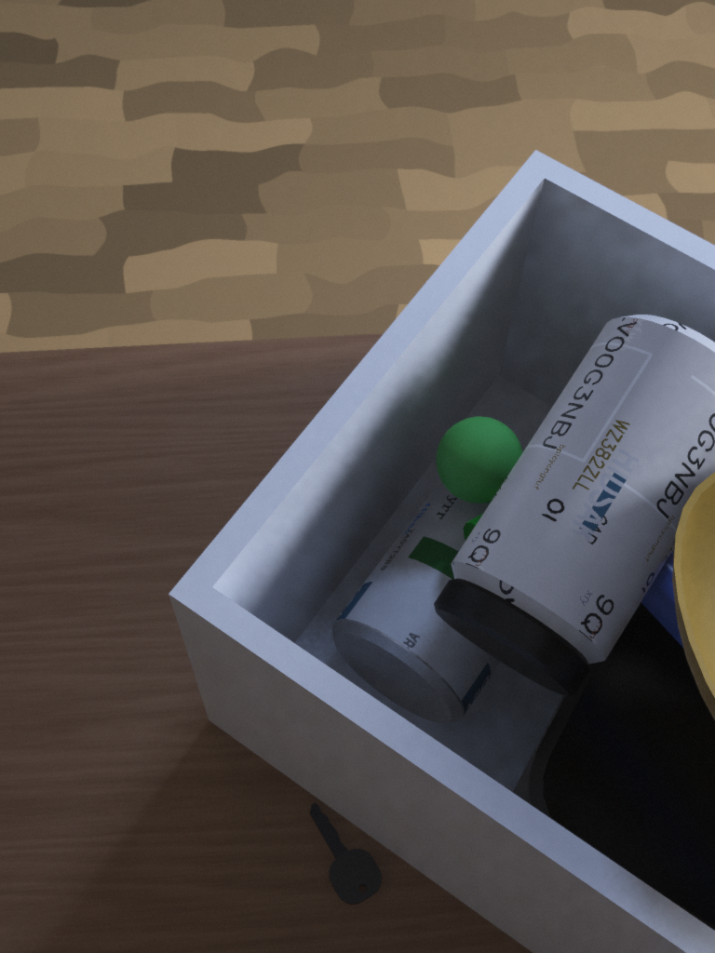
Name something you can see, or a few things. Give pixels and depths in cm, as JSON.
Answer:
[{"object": "ball", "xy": [477, 458], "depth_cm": 55.2}, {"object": "key", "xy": [347, 864], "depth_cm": 57.8}]

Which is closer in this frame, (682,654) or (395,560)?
(395,560)

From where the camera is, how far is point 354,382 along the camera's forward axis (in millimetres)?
500

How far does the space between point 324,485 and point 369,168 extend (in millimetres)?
1165

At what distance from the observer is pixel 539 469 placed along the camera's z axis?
1.629 ft

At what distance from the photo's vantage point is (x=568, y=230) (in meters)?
0.57

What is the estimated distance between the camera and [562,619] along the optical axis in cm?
47.5

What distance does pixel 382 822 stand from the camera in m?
0.54

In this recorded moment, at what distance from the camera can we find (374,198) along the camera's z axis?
1587mm

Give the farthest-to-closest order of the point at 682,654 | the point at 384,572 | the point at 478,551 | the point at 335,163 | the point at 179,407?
the point at 335,163, the point at 179,407, the point at 682,654, the point at 384,572, the point at 478,551

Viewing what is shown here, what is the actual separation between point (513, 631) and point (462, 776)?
6.7 centimetres

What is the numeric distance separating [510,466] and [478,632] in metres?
0.10

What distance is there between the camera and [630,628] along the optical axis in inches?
24.78

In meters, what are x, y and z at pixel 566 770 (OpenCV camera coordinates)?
(0.100, 0.141, 0.597)

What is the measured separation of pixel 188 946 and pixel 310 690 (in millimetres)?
192

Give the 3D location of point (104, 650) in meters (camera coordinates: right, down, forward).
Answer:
(-0.127, 0.087, 0.625)

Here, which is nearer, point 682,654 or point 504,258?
point 504,258

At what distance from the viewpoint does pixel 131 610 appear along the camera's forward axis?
0.64m
